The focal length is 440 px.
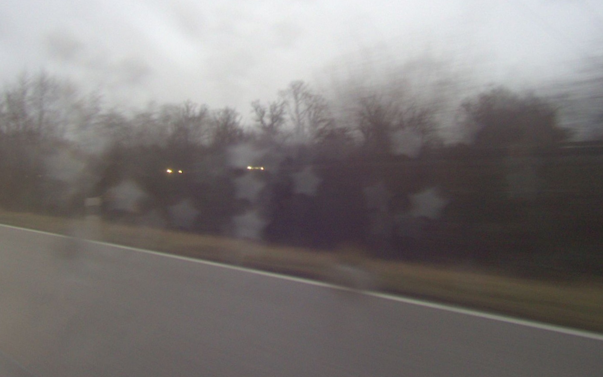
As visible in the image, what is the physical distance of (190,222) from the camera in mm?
15256

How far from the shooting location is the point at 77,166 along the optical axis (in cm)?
2321

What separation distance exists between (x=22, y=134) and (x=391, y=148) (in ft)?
77.5

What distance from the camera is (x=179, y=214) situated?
15.7 meters

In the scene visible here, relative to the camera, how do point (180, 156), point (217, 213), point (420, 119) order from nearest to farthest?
point (420, 119), point (217, 213), point (180, 156)

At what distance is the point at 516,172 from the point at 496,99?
77.8 inches

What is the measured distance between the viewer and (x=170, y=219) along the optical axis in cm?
1607

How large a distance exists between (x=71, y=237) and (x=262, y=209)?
5.30 meters

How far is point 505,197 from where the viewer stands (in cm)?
1069

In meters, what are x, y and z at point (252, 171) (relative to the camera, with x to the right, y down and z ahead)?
(-1.63, -0.55, 14.59)

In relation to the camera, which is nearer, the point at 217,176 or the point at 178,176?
the point at 178,176

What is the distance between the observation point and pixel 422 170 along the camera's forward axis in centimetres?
1069

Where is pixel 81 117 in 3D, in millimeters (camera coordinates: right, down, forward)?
(-14795, -4616, 28780)

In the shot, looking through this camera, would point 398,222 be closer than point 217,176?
Yes

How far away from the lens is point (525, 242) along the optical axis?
367 inches

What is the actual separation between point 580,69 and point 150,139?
14471 mm

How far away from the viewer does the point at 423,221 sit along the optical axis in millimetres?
10246

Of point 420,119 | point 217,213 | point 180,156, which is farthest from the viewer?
point 180,156

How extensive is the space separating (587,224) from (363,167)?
4.83 metres

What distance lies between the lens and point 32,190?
23679 mm

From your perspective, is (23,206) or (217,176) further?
(23,206)

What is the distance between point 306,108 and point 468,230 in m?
7.04

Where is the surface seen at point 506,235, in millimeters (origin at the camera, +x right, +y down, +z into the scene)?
(4336, 971, 9733)
